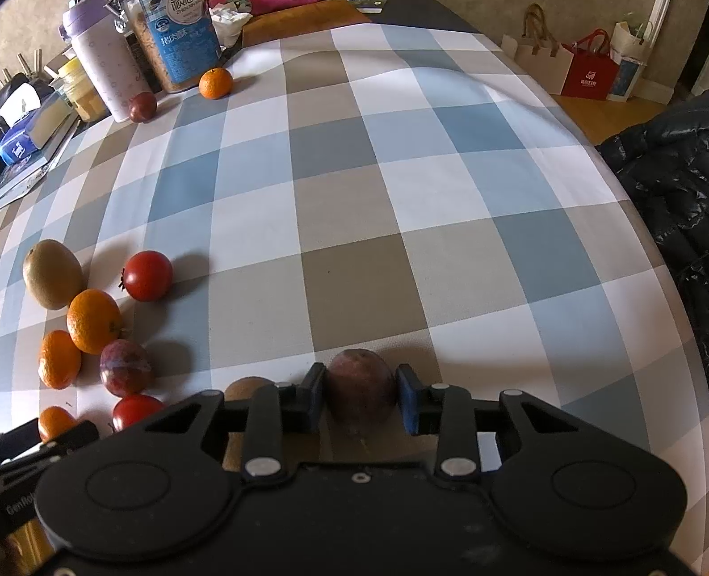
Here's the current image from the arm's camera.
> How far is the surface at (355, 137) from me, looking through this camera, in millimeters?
251 mm.
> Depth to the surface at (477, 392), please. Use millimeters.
164 mm from the camera.
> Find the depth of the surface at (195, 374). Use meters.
0.180 m from the camera.
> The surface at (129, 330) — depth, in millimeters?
About 196 mm.
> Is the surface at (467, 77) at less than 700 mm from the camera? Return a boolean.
True
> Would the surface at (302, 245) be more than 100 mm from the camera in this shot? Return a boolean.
True
